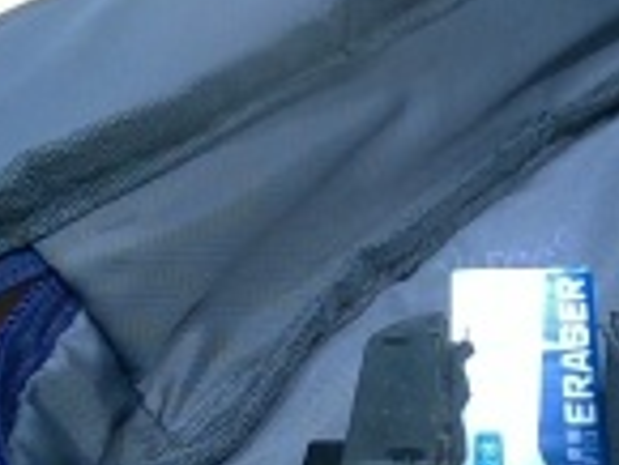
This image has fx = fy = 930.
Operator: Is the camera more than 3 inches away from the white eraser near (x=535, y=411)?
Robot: yes
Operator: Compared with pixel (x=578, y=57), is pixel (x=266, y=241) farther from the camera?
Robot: no
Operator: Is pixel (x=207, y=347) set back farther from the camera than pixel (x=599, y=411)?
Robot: yes
